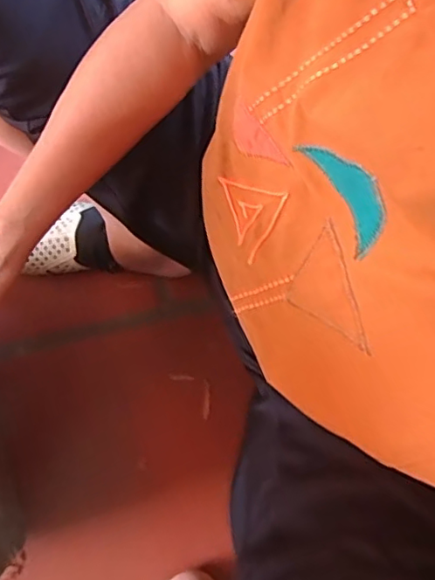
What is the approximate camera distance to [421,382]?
0.925 ft

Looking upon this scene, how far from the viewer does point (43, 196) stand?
1.109 ft

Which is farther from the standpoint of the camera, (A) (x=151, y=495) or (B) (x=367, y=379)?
(A) (x=151, y=495)

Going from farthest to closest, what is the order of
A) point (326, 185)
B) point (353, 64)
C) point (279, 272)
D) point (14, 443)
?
point (14, 443), point (279, 272), point (326, 185), point (353, 64)

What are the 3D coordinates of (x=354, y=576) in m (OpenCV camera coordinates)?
(0.061, 0.132, 0.319)

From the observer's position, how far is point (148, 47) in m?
0.338

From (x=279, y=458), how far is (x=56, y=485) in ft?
1.005

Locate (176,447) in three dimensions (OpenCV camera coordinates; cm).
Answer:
(-5.0, 16.3, 65.3)

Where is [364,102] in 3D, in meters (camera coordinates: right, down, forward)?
(0.066, -0.086, 0.254)

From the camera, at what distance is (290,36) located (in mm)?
273

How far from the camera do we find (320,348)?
339 mm

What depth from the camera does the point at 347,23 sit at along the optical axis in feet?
0.808

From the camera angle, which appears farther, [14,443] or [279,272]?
[14,443]

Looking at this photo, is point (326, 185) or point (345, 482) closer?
point (326, 185)

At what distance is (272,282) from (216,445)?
1.137 ft

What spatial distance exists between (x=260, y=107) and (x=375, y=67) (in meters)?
0.076

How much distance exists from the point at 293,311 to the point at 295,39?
0.158m

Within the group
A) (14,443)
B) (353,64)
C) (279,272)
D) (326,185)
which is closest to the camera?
(353,64)

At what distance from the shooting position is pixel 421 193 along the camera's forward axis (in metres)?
0.232

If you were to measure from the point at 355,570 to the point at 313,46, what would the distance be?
25.7 cm

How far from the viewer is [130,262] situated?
607mm

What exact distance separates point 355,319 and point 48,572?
453mm

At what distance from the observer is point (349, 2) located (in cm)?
24.0
